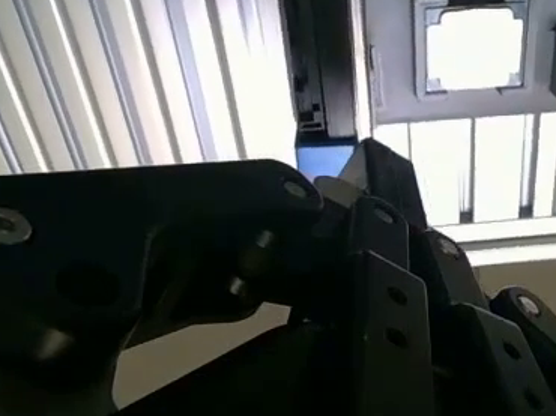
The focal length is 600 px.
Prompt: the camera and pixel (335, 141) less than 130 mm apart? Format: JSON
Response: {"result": false}

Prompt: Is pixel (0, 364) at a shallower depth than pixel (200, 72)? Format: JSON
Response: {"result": true}

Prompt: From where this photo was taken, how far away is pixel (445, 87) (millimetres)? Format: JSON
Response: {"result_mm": 308}

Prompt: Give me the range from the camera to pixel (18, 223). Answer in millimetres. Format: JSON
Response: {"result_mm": 79}

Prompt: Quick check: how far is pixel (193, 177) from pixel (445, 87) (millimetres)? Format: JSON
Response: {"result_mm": 238}

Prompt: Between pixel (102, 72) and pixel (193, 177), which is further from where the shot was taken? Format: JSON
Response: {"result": "pixel (102, 72)"}

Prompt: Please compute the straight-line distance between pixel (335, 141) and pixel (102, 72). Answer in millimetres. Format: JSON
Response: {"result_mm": 209}

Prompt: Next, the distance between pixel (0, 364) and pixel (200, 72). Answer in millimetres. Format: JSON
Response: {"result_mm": 292}

